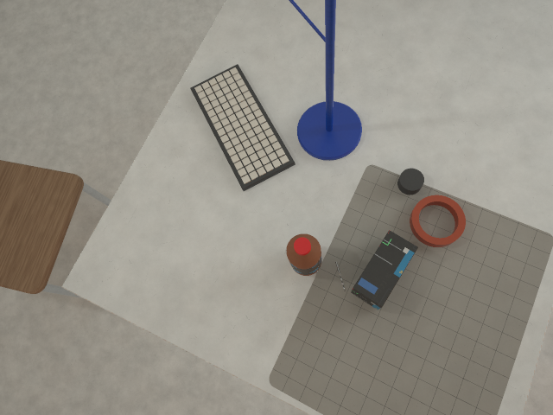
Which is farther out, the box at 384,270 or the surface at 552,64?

The surface at 552,64.

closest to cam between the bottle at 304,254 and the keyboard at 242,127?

The bottle.

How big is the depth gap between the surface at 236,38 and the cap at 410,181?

195mm.

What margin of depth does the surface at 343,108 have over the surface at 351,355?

146mm.

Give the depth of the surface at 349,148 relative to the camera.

910mm.

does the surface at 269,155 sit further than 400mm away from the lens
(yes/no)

Yes.

